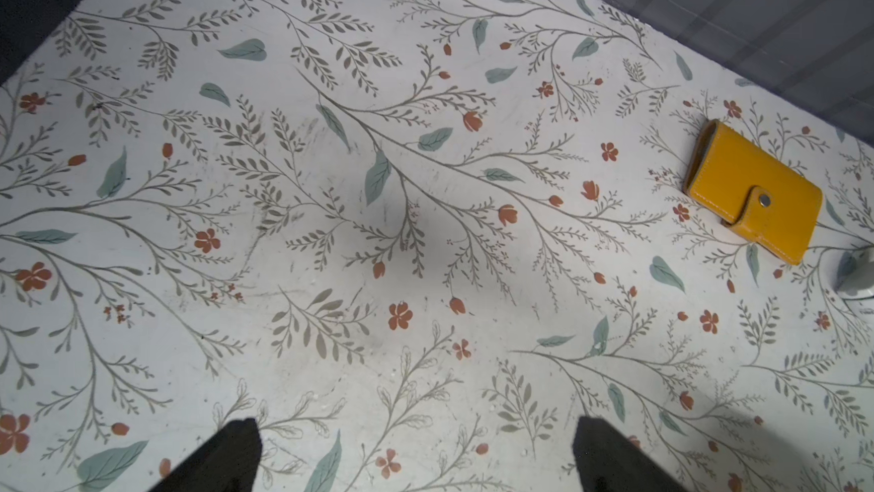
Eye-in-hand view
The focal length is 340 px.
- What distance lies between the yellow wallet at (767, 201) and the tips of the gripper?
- 33.8cm
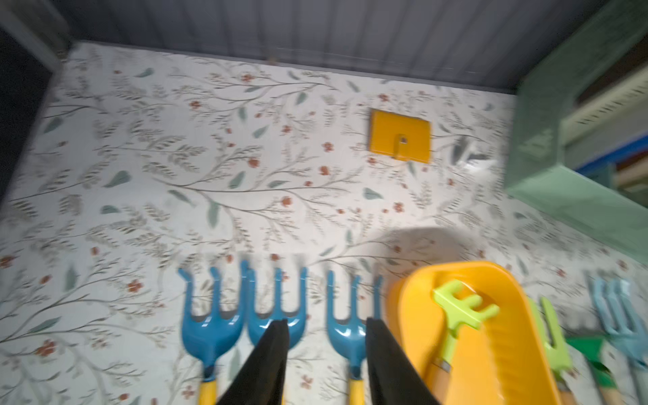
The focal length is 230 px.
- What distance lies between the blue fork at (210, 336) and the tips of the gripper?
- 23.2cm
